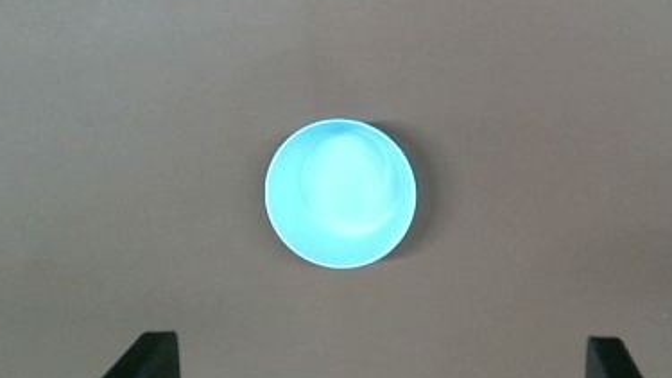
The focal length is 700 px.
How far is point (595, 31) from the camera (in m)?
0.565
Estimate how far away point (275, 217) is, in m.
0.563
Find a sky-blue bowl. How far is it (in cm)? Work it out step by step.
Pixel: (341, 180)
Edge pixels: (266, 193), (414, 193)
Span in the image = 414 − 266 = 148 px
Real span ≈ 12.1 cm
Distance from the camera = focal length × real span ÷ span in the image = 700 × 12.1 ÷ 148 = 57.2 cm
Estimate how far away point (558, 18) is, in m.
0.565
